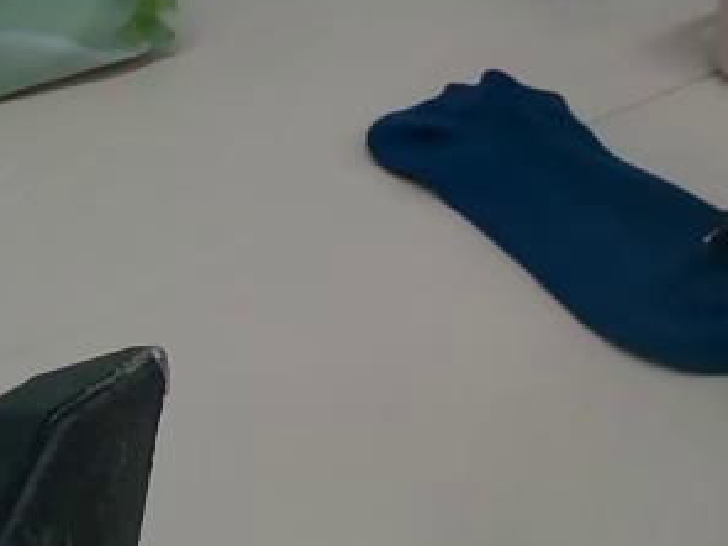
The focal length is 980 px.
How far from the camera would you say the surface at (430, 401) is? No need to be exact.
279 mm, roughly.
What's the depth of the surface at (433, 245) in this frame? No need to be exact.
I'd say 349 mm.
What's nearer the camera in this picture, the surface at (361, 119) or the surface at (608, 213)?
That's the surface at (608, 213).
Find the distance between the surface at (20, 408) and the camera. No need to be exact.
I'd estimate 79 mm.
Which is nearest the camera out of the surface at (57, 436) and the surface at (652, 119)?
The nearer one is the surface at (57, 436).
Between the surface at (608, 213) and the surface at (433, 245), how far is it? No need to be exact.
Best guess: 65 mm.
